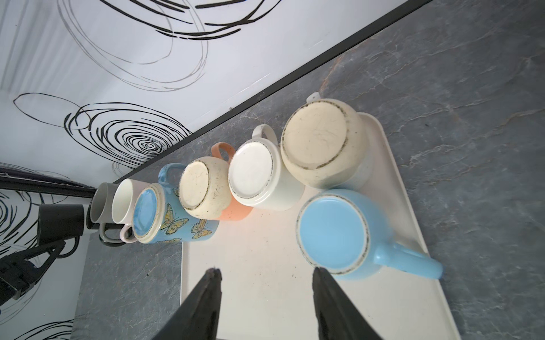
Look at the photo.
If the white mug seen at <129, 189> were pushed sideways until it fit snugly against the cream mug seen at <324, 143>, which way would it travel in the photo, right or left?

right

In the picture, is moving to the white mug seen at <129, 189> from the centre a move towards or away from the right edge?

away from

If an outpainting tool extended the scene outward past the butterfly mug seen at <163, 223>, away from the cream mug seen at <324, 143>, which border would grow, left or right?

left

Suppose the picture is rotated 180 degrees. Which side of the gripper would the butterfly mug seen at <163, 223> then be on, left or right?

right

